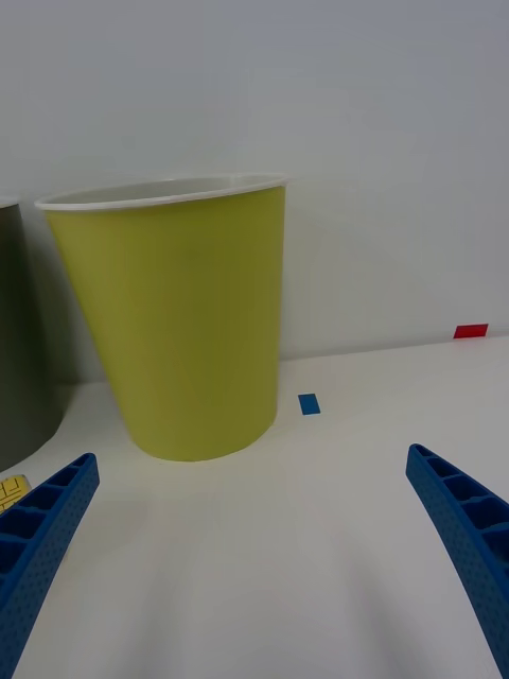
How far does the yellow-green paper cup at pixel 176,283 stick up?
Approximately 22.9 cm.

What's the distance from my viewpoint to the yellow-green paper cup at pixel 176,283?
Approximately 28.2 cm.

